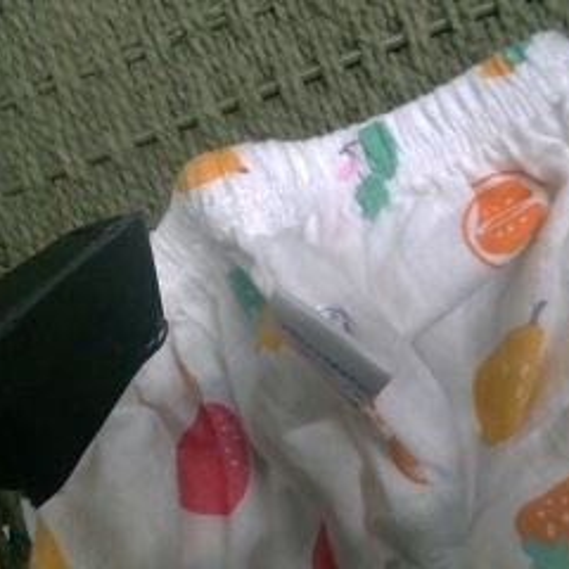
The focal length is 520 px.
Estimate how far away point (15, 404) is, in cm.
6.1
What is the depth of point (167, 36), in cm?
13.5
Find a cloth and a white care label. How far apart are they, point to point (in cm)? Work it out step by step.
Cloth: pixel (363, 420), depth ≈ 9.8 cm
White care label: pixel (316, 328), depth ≈ 7.3 cm
Difference across the image ≈ 2.1 cm
Depth difference = 9.8 - 7.3 = 2.5 cm
Straight-line distance = √(difference across the image² + depth difference²) = √(2.1² + 2.5²) = 3.3 cm
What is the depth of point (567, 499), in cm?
12.6
